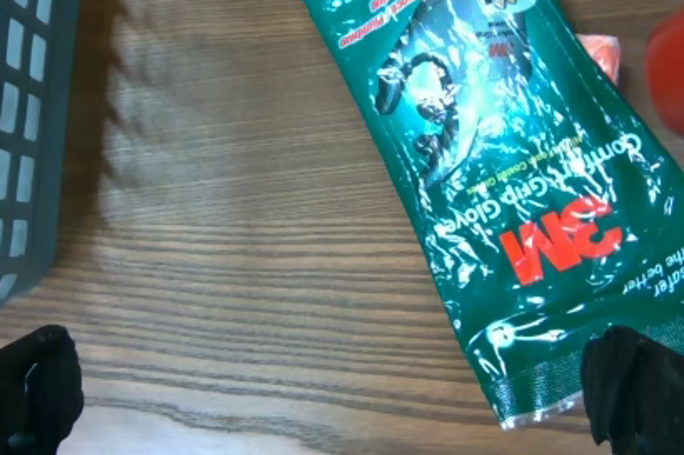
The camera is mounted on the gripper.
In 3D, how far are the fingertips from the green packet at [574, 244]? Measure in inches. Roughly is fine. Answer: Approximately 8 inches.
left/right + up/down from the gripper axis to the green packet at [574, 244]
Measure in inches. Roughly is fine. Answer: 5 inches to the right / 3 inches down.
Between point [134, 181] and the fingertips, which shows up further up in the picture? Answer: Point [134, 181].
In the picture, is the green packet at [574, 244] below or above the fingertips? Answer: Above.
